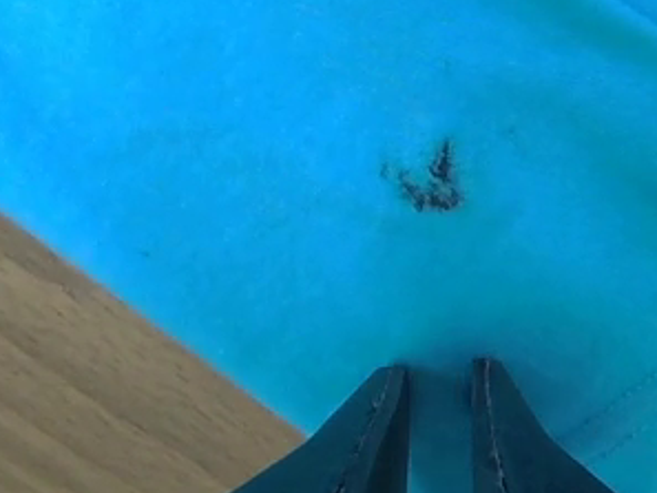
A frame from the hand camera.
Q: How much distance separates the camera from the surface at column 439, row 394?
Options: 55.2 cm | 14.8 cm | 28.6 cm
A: 14.8 cm
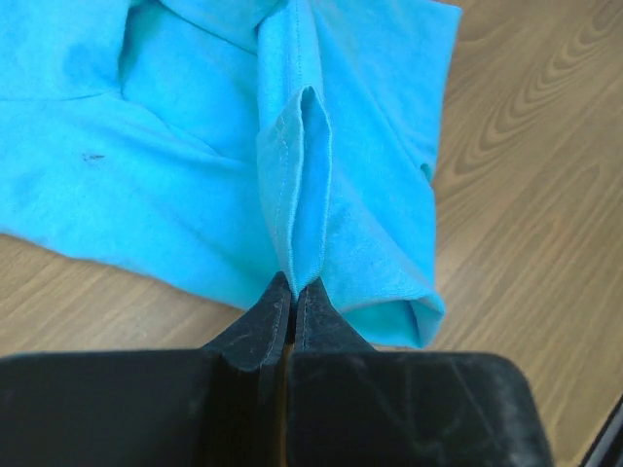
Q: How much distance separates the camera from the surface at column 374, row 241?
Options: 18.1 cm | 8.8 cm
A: 18.1 cm
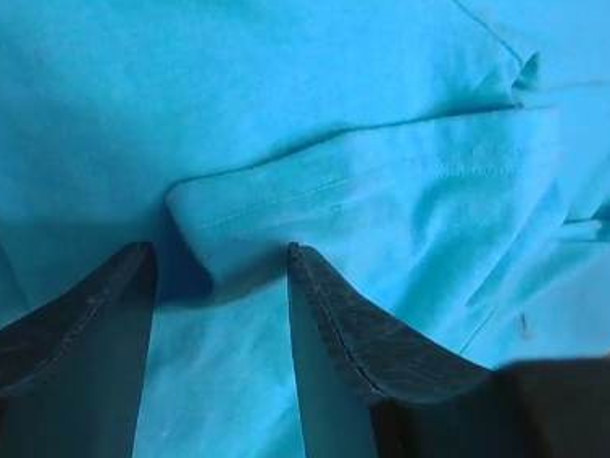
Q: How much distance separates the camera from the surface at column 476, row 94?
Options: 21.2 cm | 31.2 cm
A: 21.2 cm
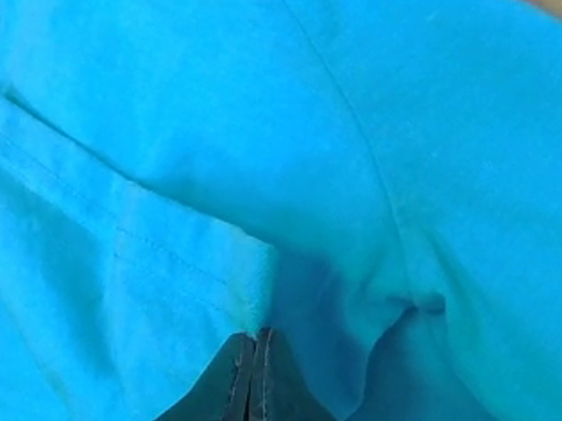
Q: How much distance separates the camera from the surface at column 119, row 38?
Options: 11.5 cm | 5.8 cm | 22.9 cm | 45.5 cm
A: 22.9 cm
